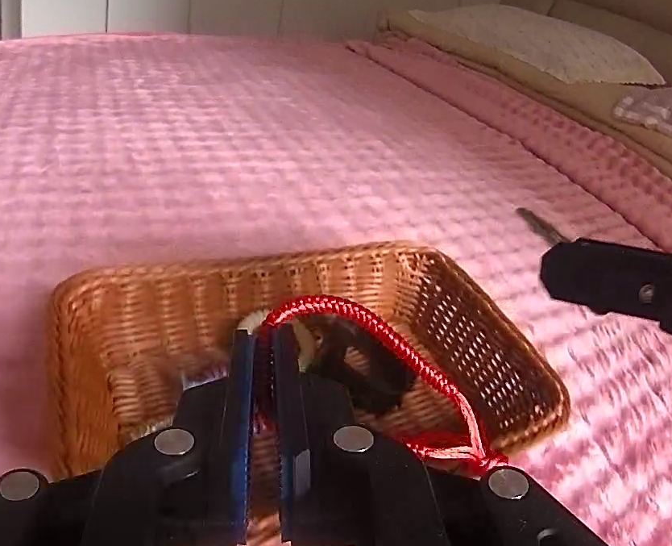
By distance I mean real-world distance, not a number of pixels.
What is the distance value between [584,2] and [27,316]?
73.62 inches

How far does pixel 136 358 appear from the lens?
30.6cm

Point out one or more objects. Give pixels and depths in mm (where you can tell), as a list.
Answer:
- pink bedspread (187, 139): 611 mm
- wicker basket (138, 317): 304 mm
- red cord (404, 348)

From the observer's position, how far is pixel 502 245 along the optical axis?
54.9cm

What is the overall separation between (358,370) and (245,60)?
2.974 feet

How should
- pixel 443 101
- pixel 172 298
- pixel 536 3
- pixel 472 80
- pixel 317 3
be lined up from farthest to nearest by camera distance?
pixel 317 3
pixel 536 3
pixel 472 80
pixel 443 101
pixel 172 298

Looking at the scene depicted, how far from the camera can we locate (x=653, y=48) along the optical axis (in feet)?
3.967

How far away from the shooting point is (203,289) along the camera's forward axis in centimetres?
32.0

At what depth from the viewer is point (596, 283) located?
0.137 m

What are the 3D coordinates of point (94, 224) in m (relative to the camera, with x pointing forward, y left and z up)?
(0.419, 0.222, 0.042)

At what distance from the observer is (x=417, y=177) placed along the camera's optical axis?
654 millimetres

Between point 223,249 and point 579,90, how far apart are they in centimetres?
94.6

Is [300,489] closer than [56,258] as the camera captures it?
Yes

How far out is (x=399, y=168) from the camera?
66.4 cm

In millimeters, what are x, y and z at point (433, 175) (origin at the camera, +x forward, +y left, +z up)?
(672, -137, 132)

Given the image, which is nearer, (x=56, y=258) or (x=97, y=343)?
(x=97, y=343)

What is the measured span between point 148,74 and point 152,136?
12.38 inches

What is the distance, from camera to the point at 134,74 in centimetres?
81.9
